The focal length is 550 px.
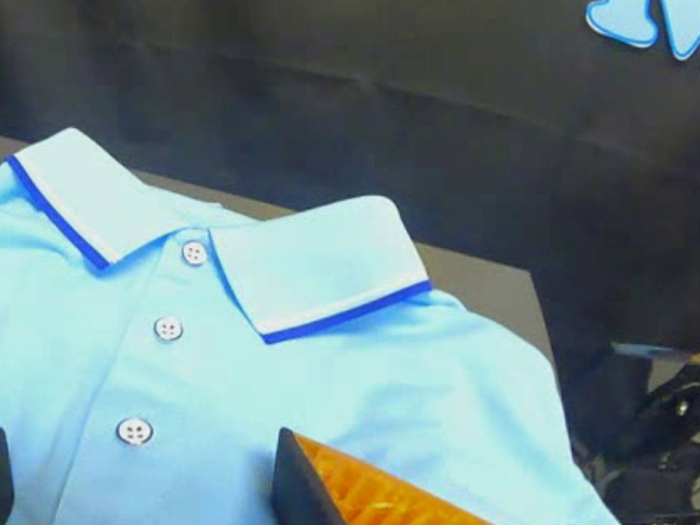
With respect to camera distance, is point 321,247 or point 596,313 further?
point 596,313

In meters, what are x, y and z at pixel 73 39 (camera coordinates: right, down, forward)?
(-0.356, -0.352, 0.622)

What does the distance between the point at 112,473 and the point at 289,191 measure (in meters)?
0.712

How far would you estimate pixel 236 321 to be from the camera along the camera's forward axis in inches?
7.87

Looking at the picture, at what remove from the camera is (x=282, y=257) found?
0.704ft

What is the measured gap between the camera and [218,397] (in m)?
0.173

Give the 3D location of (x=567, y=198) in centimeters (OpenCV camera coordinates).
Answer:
(34.7, -10.4, 81.2)

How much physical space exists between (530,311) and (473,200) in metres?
0.565

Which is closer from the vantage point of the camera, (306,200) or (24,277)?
(24,277)

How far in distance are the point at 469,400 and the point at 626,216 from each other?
75.3cm

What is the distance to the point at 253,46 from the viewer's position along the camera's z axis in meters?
0.687

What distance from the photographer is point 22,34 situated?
59.2 cm

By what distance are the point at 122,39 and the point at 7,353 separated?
64.8 cm

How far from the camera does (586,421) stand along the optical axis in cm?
108.2

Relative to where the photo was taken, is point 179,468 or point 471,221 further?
point 471,221

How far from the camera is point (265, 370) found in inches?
7.42

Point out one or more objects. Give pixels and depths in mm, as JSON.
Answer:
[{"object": "light blue polo shirt", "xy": [10, 358], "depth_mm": 154}]

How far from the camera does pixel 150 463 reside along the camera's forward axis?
0.480 feet
